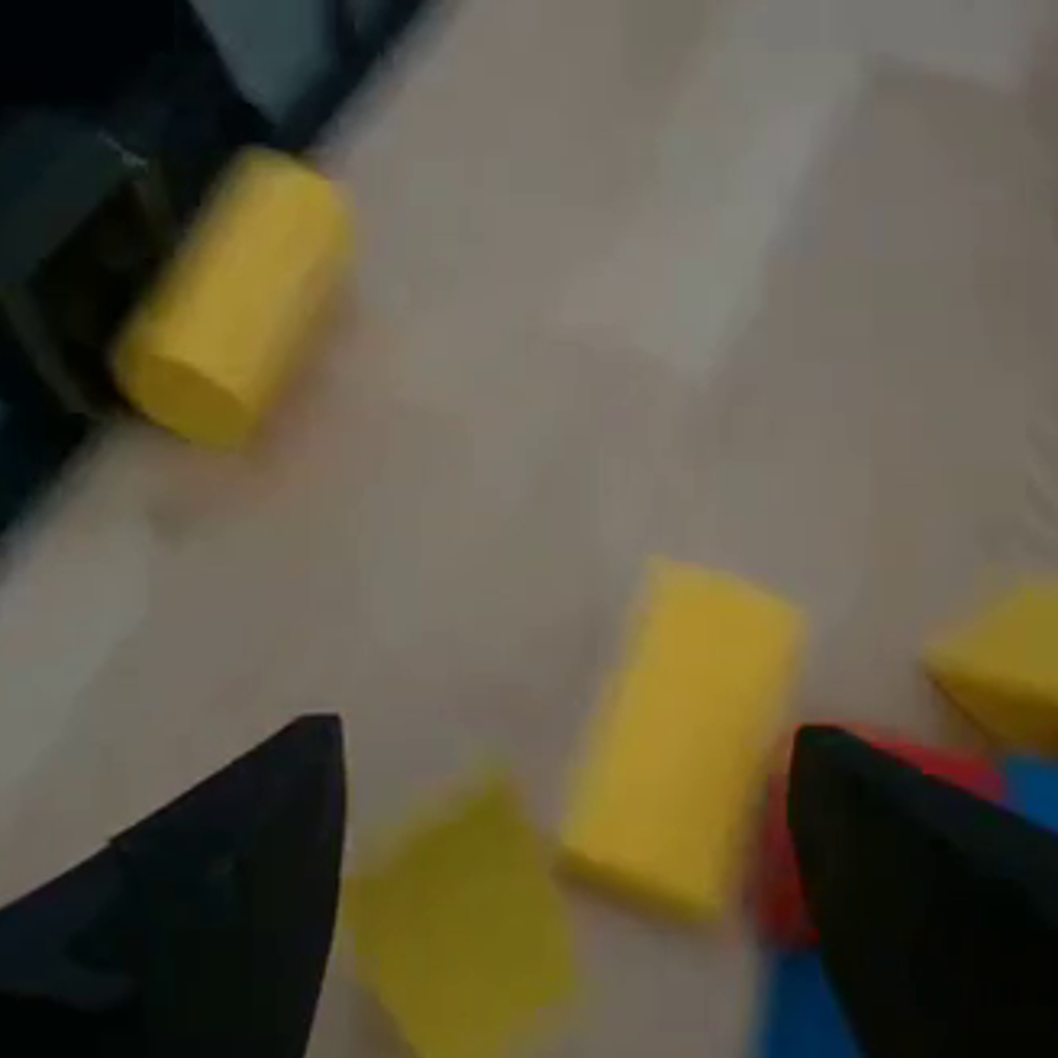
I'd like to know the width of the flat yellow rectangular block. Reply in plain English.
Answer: It measures about 0.031 meters.
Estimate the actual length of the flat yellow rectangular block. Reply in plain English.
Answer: I'd guess 0.063 meters.
